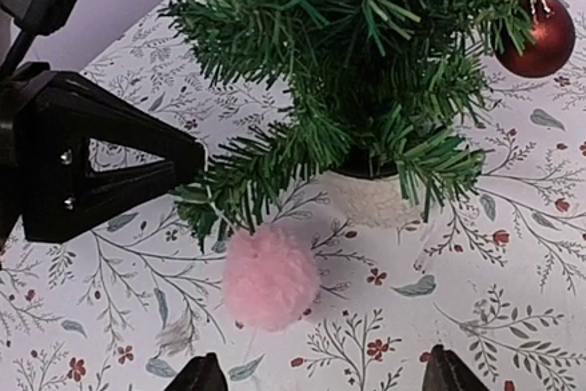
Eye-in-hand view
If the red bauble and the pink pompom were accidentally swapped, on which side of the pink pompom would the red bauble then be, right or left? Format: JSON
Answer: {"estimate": "left"}
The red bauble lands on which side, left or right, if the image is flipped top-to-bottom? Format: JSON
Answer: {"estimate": "right"}
